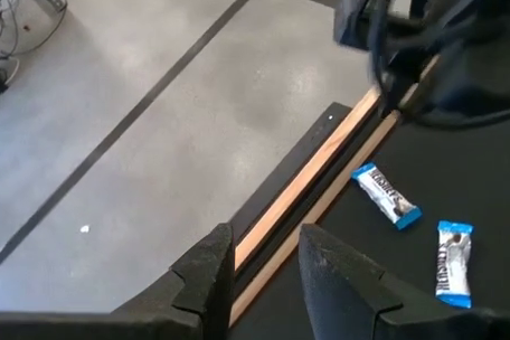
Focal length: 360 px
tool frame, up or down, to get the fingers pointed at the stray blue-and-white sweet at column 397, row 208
down
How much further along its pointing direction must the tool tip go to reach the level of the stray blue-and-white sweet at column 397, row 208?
~29.0 centimetres
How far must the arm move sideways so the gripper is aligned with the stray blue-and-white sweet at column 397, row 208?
right by 17.7 centimetres
